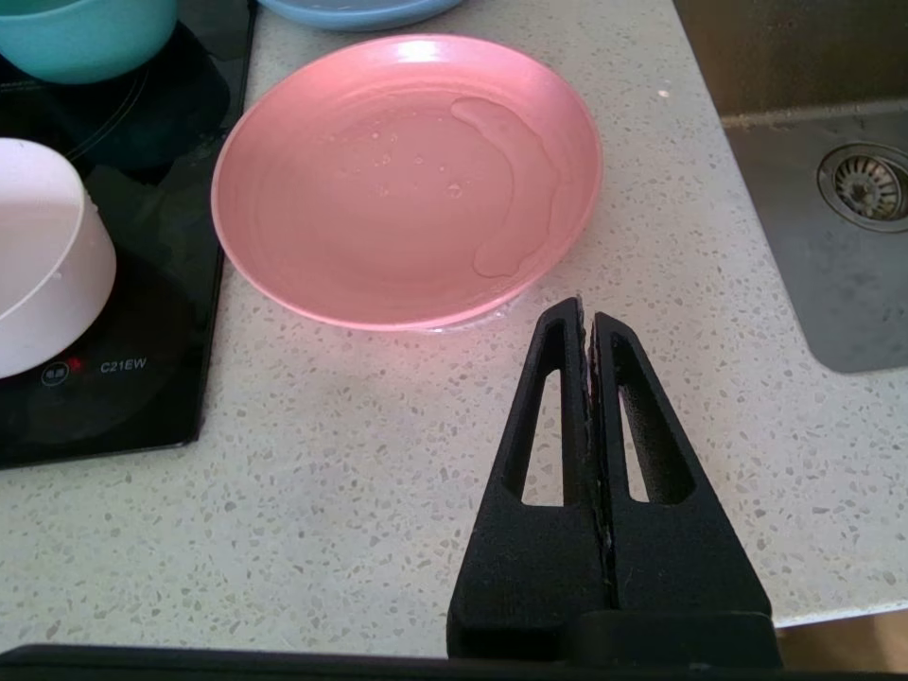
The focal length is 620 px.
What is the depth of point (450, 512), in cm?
26.6
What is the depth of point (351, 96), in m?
0.388
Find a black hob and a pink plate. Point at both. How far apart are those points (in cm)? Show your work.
Black hob: at (138, 126), depth ≈ 38.3 cm
Pink plate: at (408, 181), depth ≈ 35.7 cm
Difference in the image plane ≈ 18.0 cm
Depth difference = 38.3 - 35.7 = 2.6 cm
Total distance = √(difference in the image plane² + depth difference²) = √(18.0² + 2.6²) = 18.2 cm
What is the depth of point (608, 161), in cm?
35.6
